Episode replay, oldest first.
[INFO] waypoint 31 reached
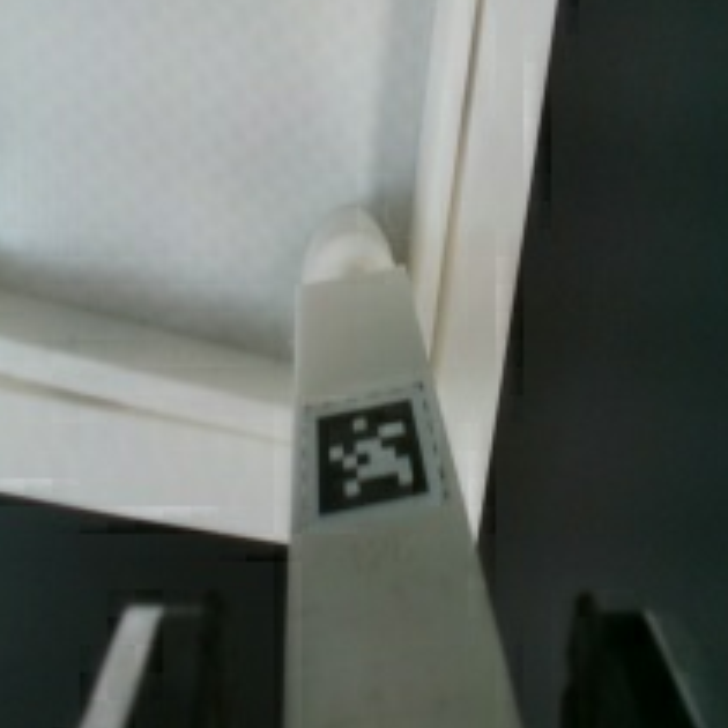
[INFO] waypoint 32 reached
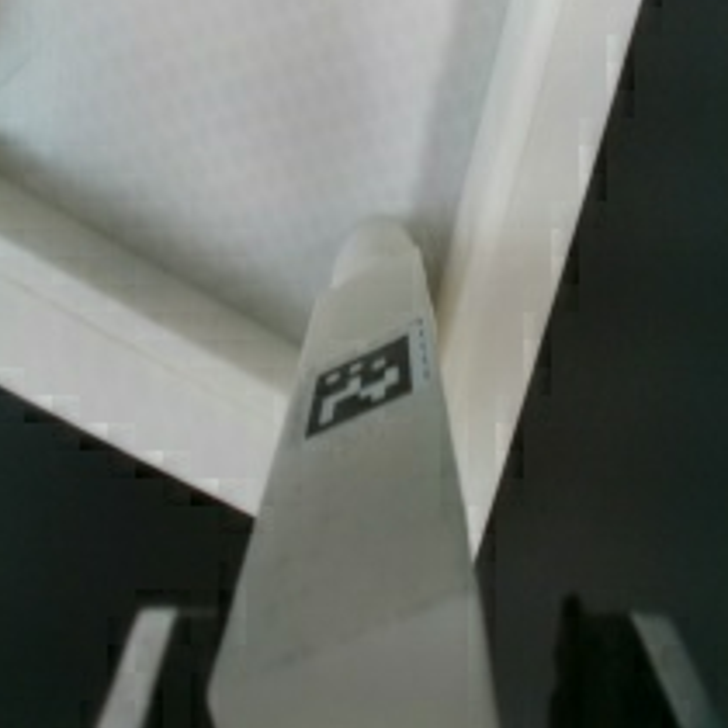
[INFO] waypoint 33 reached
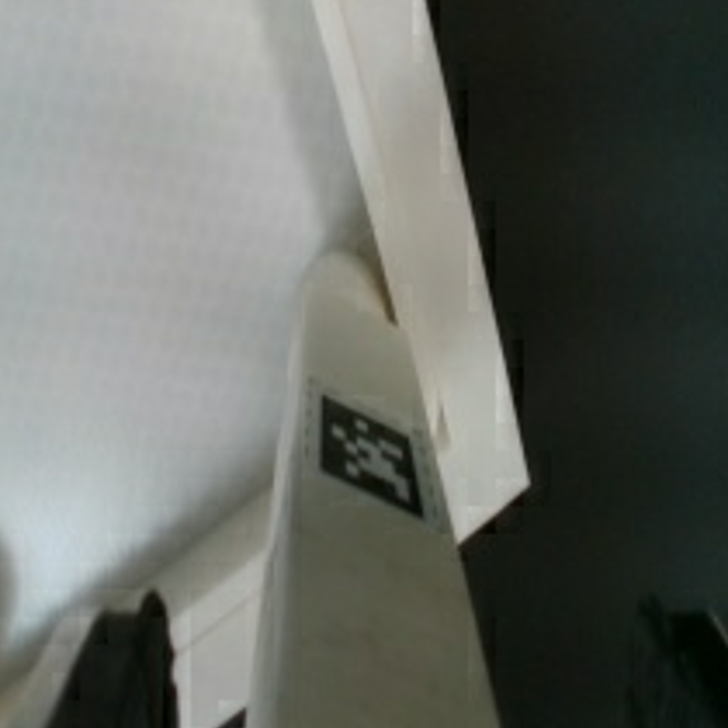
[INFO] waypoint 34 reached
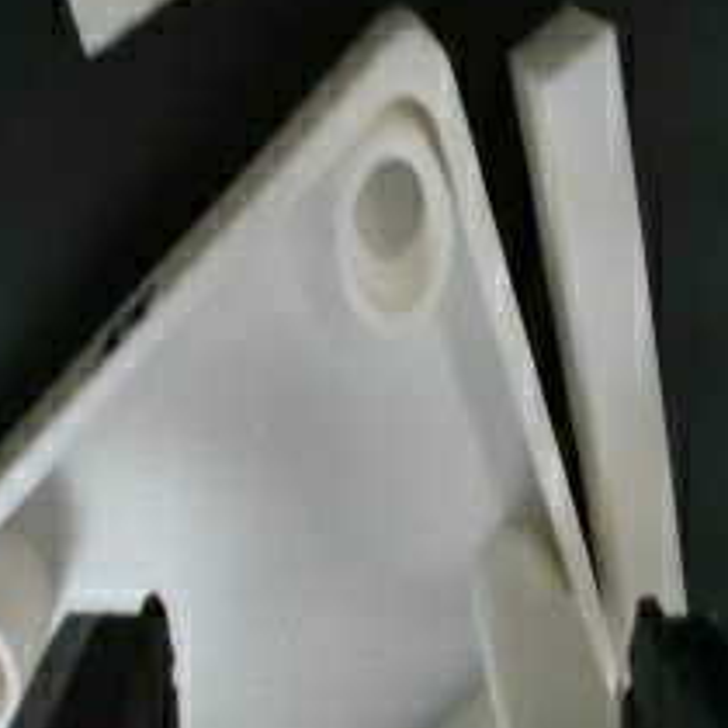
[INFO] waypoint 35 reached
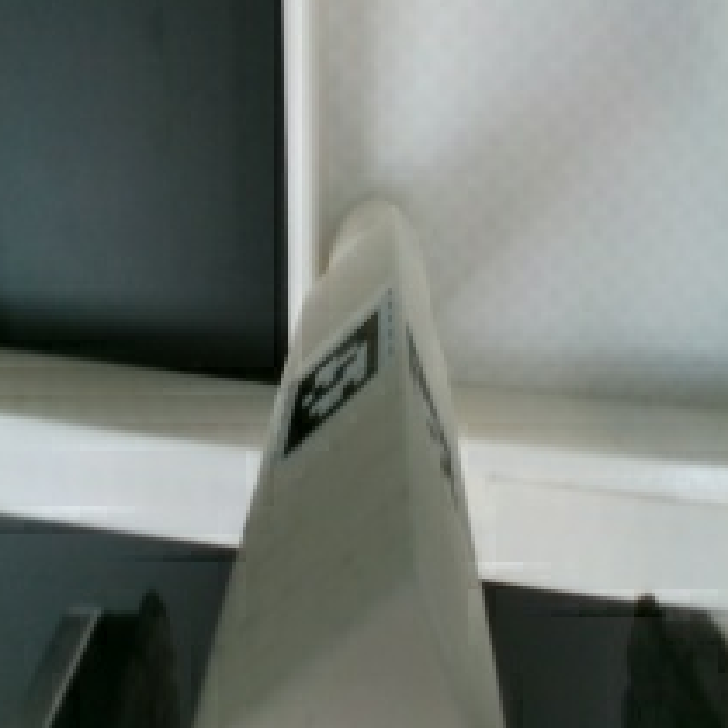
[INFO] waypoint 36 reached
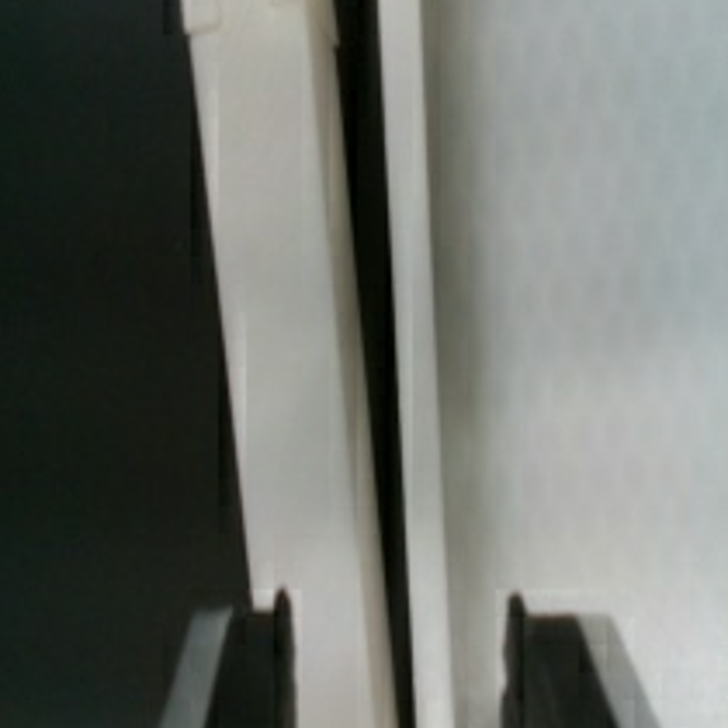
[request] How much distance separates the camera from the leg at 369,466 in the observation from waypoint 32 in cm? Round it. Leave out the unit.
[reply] 9
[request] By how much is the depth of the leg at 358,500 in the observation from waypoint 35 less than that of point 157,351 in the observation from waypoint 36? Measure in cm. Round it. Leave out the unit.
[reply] 6
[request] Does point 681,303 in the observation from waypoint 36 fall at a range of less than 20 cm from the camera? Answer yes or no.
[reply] Yes
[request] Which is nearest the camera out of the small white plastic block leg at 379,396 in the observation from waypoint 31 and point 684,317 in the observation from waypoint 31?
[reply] small white plastic block leg at 379,396 in the observation from waypoint 31
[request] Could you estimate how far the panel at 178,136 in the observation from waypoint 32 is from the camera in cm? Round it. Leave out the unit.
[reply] 18
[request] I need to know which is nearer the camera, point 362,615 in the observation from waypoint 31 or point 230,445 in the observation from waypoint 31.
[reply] point 362,615 in the observation from waypoint 31
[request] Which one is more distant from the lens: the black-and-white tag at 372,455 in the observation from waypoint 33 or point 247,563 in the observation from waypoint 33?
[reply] point 247,563 in the observation from waypoint 33
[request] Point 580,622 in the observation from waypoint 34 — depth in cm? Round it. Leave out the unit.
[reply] 18
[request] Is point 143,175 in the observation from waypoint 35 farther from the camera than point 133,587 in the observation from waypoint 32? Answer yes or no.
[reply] No
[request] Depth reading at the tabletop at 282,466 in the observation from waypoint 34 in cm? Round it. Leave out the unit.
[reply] 20
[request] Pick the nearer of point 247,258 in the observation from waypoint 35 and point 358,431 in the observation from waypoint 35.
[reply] point 358,431 in the observation from waypoint 35
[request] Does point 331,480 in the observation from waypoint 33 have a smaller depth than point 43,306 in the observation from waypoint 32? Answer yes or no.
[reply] Yes
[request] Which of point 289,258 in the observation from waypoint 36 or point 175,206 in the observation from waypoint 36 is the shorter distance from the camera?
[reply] point 289,258 in the observation from waypoint 36
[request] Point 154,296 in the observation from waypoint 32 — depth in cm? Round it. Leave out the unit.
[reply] 18
